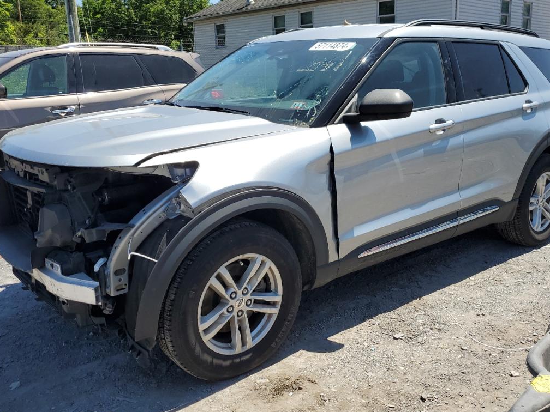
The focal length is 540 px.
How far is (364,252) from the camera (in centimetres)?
349

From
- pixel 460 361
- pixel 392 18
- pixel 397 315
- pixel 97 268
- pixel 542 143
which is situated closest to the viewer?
pixel 97 268

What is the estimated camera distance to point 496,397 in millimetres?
2874

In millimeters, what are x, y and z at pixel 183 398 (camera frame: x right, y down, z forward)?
(-494, 1038, 2903)

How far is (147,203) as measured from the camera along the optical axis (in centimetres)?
308

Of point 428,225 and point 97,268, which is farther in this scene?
point 428,225

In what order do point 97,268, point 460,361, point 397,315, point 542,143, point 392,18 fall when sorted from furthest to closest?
point 392,18
point 542,143
point 397,315
point 460,361
point 97,268

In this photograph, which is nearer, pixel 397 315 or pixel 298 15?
pixel 397 315

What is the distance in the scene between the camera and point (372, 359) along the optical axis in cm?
325

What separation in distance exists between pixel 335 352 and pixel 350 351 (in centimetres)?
9

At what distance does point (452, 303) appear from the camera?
3993mm

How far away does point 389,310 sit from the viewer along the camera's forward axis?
388 centimetres

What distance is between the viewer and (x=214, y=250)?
2750 millimetres

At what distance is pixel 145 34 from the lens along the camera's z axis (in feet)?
177

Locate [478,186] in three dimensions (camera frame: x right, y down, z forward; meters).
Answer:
(1.60, -0.15, 4.23)

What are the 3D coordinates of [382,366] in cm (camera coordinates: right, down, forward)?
(63, 95, 317)

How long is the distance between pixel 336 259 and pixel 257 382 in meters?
0.88

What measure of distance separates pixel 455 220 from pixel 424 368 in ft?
4.49

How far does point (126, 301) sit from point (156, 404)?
24.1 inches

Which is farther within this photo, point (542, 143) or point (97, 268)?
point (542, 143)

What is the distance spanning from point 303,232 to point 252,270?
1.38 feet

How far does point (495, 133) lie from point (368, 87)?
1385 millimetres

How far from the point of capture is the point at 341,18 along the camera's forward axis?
23567 millimetres
